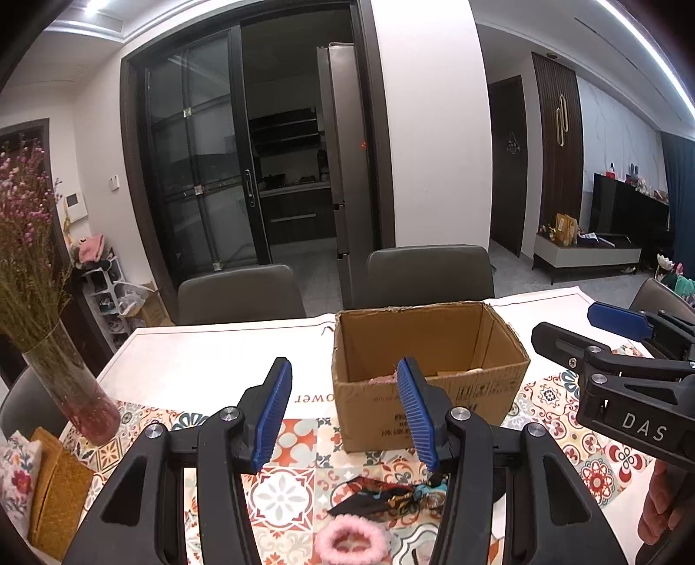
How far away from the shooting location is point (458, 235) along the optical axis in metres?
1.40

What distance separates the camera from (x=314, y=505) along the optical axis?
0.27 metres

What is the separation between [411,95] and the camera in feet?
3.37

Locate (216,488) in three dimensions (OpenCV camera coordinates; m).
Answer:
(-0.032, 0.048, 0.048)

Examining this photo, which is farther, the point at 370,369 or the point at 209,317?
the point at 209,317

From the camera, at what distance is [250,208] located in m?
1.38

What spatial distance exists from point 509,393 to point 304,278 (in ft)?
7.92

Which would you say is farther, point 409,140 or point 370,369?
point 409,140

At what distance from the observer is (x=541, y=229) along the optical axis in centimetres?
208.2

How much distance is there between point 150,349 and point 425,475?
2.327ft

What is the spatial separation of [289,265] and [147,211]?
175.8 cm

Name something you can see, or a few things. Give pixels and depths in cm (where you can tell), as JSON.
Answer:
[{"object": "fluffy pink scrunchie", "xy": [351, 540]}, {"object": "dark patterned scarf", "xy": [378, 497], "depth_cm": 25.6}, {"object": "open cardboard box", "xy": [428, 383]}]

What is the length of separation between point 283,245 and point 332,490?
333.3 centimetres

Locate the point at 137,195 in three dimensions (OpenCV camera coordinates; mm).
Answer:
(-1293, -623, 1209)

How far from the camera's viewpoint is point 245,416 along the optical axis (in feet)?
0.26

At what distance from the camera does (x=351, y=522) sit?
20.7cm

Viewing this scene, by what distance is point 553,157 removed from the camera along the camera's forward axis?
171.8 centimetres

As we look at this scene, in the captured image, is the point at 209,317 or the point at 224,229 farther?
the point at 224,229
